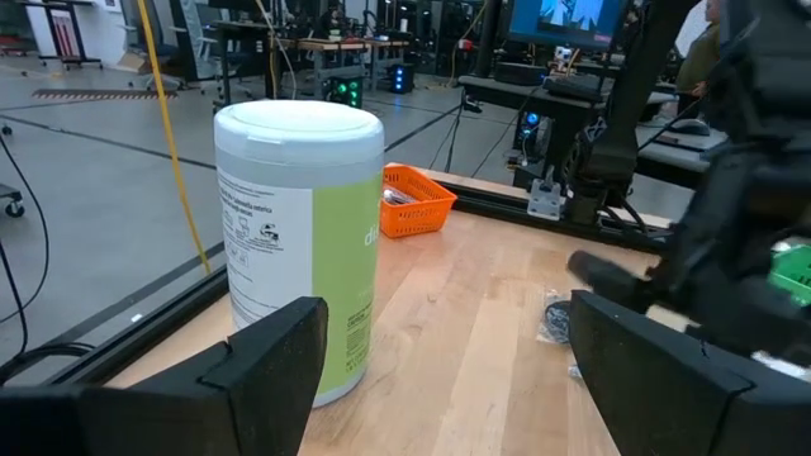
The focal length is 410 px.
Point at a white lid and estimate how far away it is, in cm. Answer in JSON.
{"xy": [283, 132], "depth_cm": 22.7}
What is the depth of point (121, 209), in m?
2.378
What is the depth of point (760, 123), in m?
0.263
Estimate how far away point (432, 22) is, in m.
5.488
